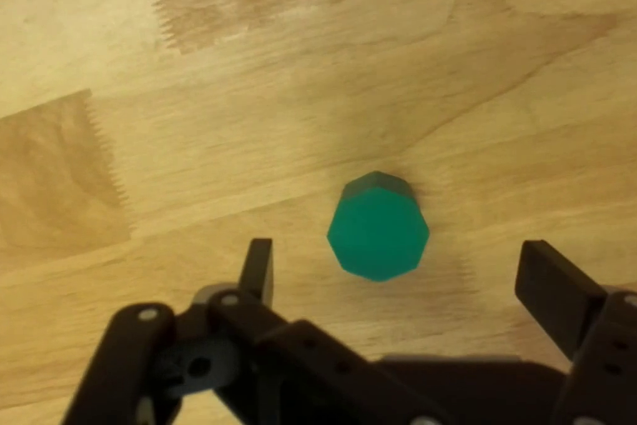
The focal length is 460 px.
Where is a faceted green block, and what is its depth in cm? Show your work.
Location: (377, 236)
Opposite edges: (336, 211), (425, 243)
Size in the image = sqrt((425 - 336)^2 + (243 - 211)^2) = 95 px
Real size: about 3.7 cm
Depth = focal length * real size / size in the image = 460 * 3.7 / 95 = 17.9 cm
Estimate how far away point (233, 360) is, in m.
0.114
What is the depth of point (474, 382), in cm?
8.9
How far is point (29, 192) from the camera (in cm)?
23.7
